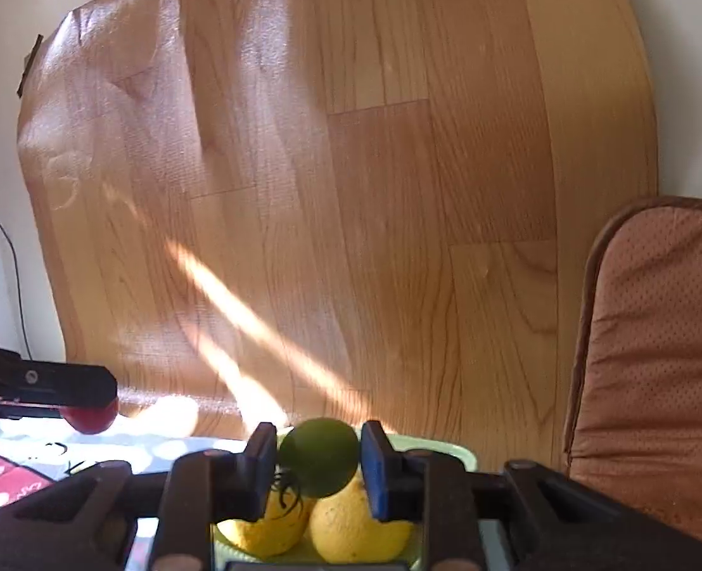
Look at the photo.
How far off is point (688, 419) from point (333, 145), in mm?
approx 396 millimetres
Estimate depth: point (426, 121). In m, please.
0.358 metres, roughly.
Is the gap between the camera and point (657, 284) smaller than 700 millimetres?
yes
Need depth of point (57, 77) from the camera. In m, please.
Maybe 0.508 metres.
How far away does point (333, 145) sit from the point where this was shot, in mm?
It's roughly 395 millimetres from the lens.
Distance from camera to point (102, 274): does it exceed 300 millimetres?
yes
